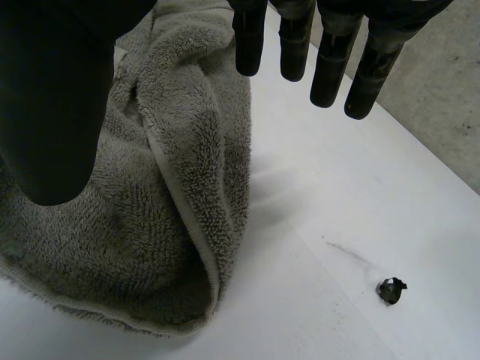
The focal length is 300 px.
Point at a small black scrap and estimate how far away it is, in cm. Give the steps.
Position in the image: (390, 288)
Edge pixels: (382, 300), (398, 278)
Size in the image = √((398 − 382)² + (300 − 278)²) = 27 px
True size ≈ 2.2 cm
Distance = focal length × true size / size in the image = 300 × 2.2 / 27 = 24.4 cm
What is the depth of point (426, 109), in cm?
61.4
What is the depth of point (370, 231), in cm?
28.1
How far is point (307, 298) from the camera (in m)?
0.19
